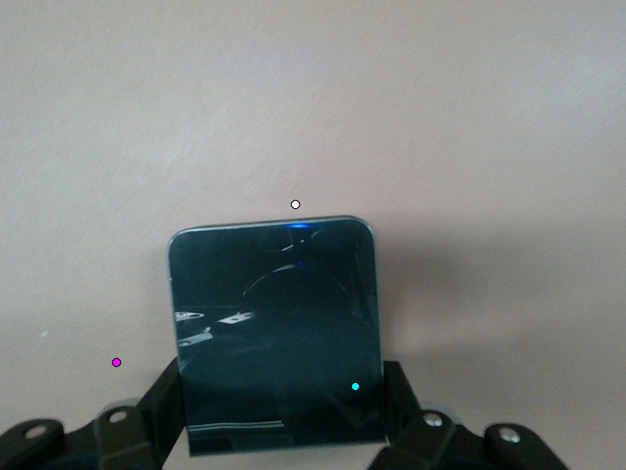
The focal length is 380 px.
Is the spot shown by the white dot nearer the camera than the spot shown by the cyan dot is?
No.
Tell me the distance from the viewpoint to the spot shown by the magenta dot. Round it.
Maybe 0.16 meters.
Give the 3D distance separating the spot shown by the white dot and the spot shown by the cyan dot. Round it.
Approximately 0.07 meters.
